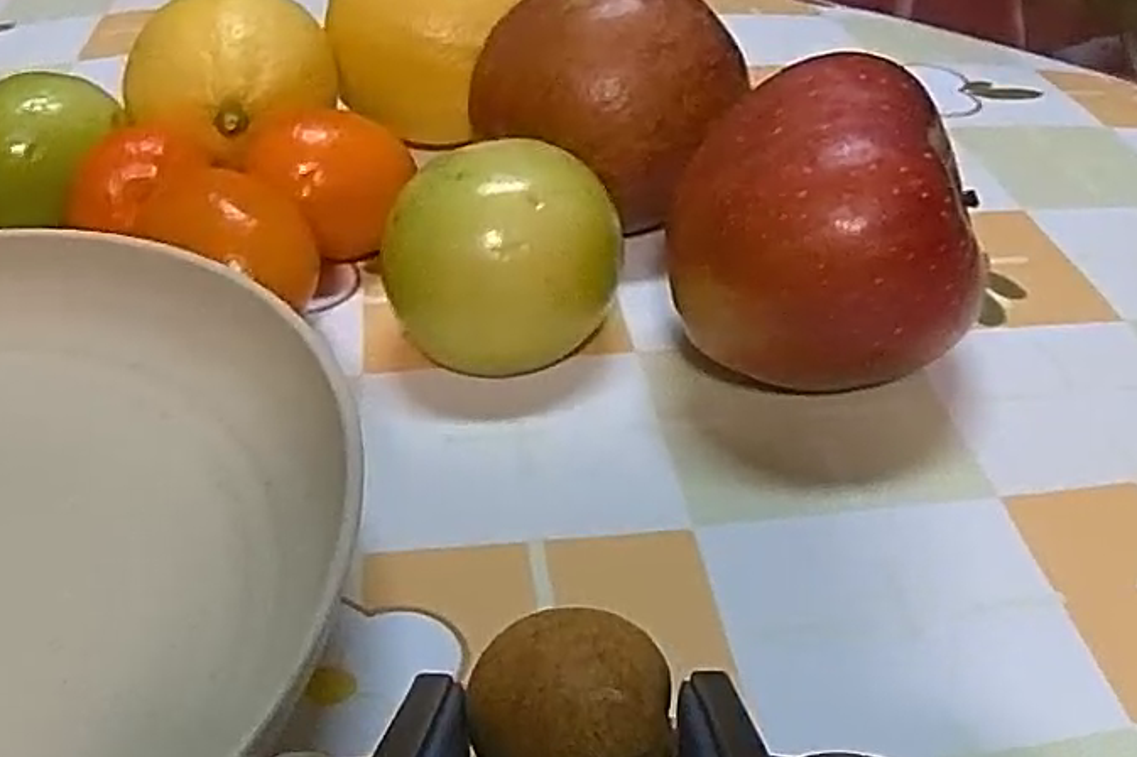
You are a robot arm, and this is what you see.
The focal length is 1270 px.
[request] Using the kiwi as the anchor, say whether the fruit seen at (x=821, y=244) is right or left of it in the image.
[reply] Right
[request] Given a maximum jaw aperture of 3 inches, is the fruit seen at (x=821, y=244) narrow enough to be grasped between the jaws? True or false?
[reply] True
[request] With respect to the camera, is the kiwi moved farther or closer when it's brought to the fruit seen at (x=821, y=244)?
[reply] Farther
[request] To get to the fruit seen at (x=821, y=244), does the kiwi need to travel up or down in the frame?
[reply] Up
